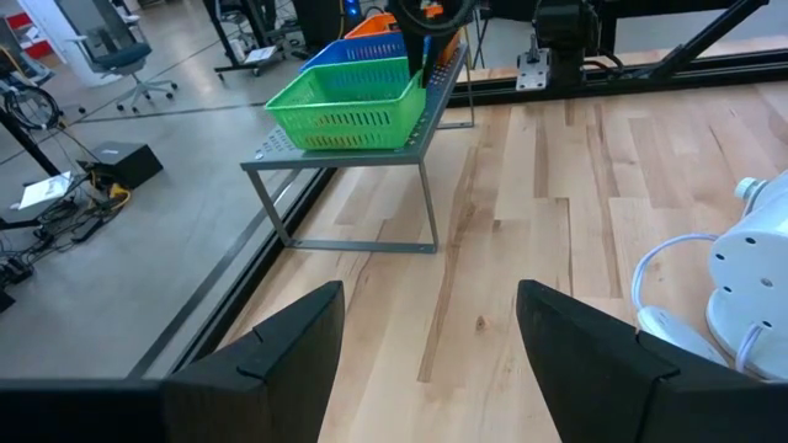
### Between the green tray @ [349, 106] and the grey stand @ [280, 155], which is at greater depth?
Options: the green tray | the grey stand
the grey stand

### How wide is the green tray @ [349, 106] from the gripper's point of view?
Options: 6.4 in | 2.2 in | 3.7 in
6.4 in

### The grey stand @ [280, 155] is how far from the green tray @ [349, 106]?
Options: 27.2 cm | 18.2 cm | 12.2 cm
12.2 cm

